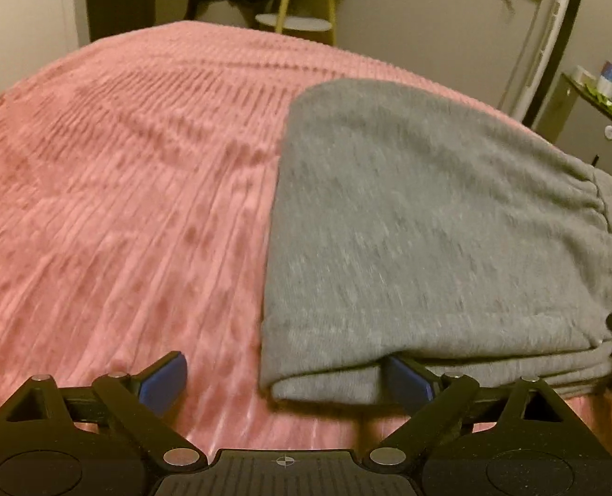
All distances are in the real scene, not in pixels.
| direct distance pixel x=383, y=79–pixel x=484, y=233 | 0.35 metres |
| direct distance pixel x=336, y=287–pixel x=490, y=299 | 0.08 metres |
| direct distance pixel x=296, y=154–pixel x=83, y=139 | 0.23 metres |
